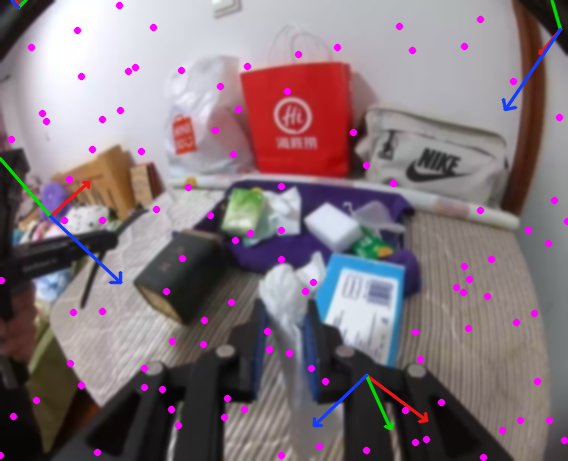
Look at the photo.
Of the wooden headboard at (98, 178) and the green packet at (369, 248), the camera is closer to the green packet.
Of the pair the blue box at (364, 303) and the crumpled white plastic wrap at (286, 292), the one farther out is the blue box.
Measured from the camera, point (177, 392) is 59 millimeters away.
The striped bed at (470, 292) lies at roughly 251 millimeters from the camera.
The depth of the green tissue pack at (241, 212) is 369 millimeters.
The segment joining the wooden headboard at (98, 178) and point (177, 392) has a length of 1322 millimeters.
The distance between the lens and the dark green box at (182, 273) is 265 millimeters.
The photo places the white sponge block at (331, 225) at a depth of 339 millimeters.
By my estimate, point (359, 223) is 324 millimeters from the camera.
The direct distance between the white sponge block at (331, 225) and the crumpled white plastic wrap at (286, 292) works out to 246 millimeters.
